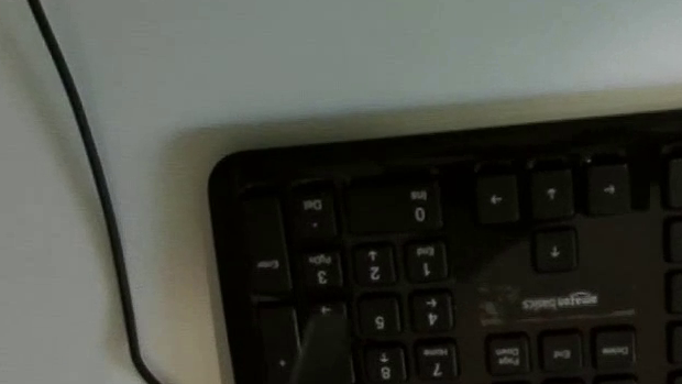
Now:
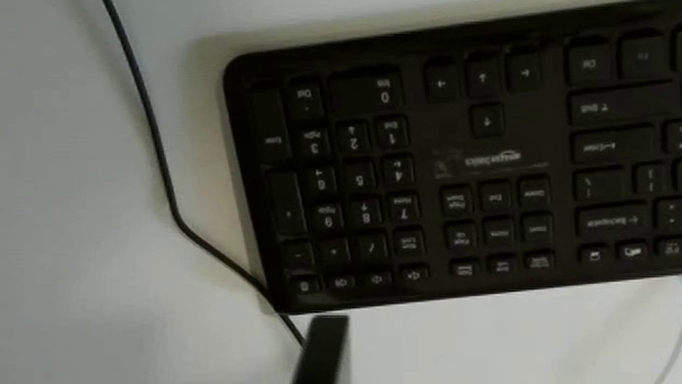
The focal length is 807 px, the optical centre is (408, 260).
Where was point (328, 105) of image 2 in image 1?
[343, 221]
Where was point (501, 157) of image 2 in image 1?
[571, 300]
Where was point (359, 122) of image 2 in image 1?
[383, 246]
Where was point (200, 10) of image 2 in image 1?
[186, 94]
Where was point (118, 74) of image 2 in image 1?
[75, 171]
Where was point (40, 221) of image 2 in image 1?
out of view
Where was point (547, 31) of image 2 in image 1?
[639, 136]
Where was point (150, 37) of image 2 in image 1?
[119, 127]
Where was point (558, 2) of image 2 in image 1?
[652, 102]
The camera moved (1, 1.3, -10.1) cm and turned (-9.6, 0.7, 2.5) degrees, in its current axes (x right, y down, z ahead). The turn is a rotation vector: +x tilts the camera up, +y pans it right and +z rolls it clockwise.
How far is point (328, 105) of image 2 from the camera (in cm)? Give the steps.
In image 1: (343, 221)
Lens distortion: small
Without the rotation = (343, 221) rotated by (9.6, -0.7, -2.5) degrees = (327, 86)
Disparity in y = 86 - 105 = -19 px
Pixels from centre = 86 - 260 = -174 px
Depth = (focal length * move down - pixels from centre * move ahead) / disparity = (807 * 1.3 - (-174) * (-10.1)) / (-19) = (1049.1 - 1757.4) / (-19) = -708.3 / (-19) = 37.3 cm
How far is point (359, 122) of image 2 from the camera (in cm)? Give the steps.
In image 1: (383, 246)
Lens distortion: small
Without the rotation = (383, 246) rotated by (9.6, -0.7, -2.5) degrees = (369, 110)
Disparity in y = 110 - 122 = -12 px
Pixels from centre = 110 - 260 = -150 px
Depth = (focal length * move down - pixels from centre * move ahead) / disparity = (807 * 1.3 - (-150) * (-10.1)) / (-12) = (1049.1 - 1515) / (-12) = -465.9 / (-12) = 38.8 cm
